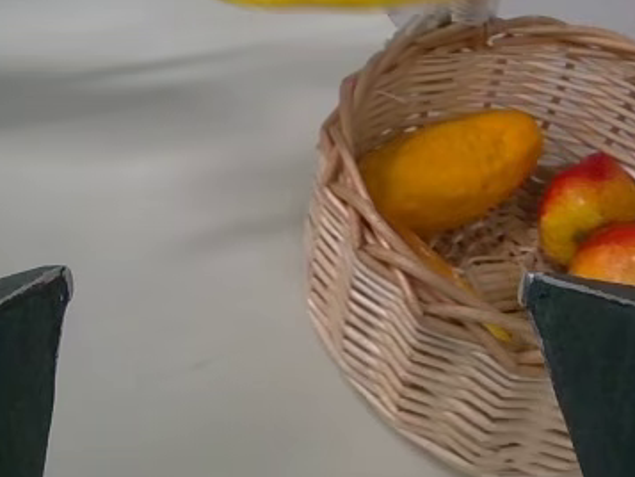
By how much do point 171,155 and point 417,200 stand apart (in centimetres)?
14.7

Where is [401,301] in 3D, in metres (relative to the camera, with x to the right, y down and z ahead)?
(0.029, 0.022, 0.252)

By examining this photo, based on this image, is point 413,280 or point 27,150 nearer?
point 413,280

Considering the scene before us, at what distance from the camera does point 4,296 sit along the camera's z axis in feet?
0.250

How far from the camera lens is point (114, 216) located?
36.1cm

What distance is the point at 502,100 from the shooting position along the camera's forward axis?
378mm

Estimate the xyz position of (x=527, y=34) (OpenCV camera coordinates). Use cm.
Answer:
(10.2, -10.0, 35.0)

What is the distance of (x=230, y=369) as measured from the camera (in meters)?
0.316

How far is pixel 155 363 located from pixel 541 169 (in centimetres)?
23.3

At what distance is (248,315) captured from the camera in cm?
33.5

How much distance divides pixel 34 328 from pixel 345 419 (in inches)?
9.54

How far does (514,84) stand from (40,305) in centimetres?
33.0

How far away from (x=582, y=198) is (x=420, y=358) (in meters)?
0.137

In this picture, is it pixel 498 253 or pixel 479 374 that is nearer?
pixel 479 374

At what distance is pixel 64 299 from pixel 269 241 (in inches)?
10.70

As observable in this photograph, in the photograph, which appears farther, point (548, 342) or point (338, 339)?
point (338, 339)

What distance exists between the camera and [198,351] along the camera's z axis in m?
0.319

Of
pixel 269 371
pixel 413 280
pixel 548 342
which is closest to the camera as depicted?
pixel 548 342

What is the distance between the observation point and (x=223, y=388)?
0.309m

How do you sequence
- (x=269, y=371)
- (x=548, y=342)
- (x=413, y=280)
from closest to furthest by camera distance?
(x=548, y=342), (x=413, y=280), (x=269, y=371)

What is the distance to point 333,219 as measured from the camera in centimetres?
27.7

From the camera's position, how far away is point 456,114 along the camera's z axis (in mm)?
375

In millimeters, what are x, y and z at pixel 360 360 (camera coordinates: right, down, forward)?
(17, 51, 299)
